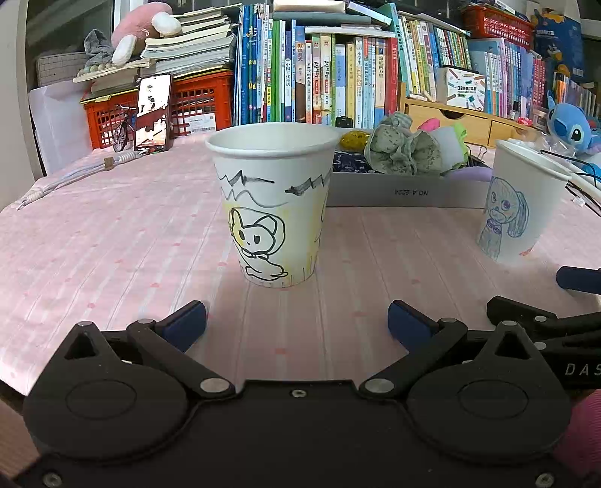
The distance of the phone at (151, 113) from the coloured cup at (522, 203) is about 0.590 m.
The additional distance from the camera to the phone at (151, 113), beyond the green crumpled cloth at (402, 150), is 0.203 m.
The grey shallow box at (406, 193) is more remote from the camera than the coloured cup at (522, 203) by 0.100 m.
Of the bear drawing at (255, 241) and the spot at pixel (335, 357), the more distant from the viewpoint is the bear drawing at (255, 241).
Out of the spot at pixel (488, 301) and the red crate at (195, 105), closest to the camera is the spot at pixel (488, 301).
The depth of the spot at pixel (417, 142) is 0.247 m.
